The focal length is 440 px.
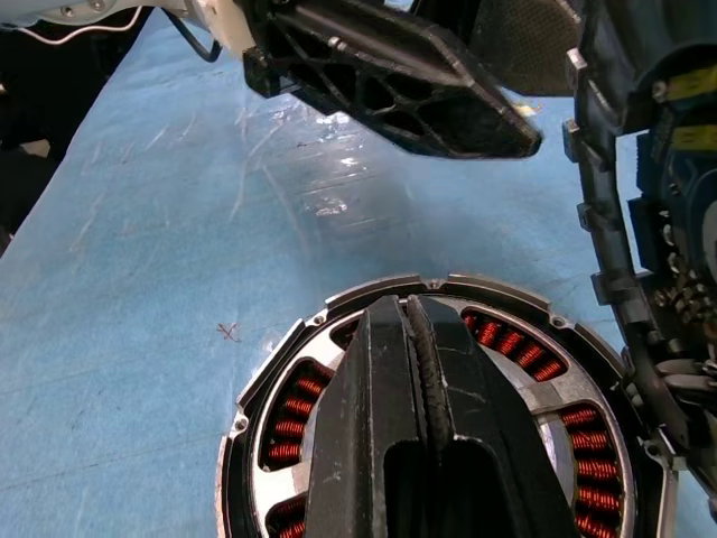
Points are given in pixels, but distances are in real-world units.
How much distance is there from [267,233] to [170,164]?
104 mm

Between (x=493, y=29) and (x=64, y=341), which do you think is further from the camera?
(x=64, y=341)

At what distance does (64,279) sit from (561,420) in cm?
21.8

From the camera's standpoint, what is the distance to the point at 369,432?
0.198 ft

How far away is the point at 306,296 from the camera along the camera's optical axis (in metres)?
0.180

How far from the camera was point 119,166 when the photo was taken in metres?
0.280

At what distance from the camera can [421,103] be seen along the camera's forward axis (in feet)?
0.305

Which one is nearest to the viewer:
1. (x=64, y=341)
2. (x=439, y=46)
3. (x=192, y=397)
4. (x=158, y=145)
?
(x=439, y=46)

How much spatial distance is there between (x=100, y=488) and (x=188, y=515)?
0.033 meters

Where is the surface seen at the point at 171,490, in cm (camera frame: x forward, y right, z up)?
(13.4, -5.5, -6.7)

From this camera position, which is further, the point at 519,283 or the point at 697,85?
the point at 519,283

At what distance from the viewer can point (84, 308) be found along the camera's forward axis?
19.5 centimetres

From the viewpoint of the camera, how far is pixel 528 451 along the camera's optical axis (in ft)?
0.196

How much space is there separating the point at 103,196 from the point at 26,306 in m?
0.082

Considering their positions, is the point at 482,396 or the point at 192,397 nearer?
the point at 482,396

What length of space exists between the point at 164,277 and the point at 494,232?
0.147m

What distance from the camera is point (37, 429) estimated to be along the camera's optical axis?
0.511 feet

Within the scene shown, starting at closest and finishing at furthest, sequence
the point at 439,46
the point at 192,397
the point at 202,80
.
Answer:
1. the point at 439,46
2. the point at 192,397
3. the point at 202,80

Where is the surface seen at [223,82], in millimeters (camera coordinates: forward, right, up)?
(344, -100, 145)

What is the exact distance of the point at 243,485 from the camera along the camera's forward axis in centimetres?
11.0

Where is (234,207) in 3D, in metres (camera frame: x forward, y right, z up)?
(0.229, -0.061, 0.032)

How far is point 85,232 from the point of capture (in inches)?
9.31
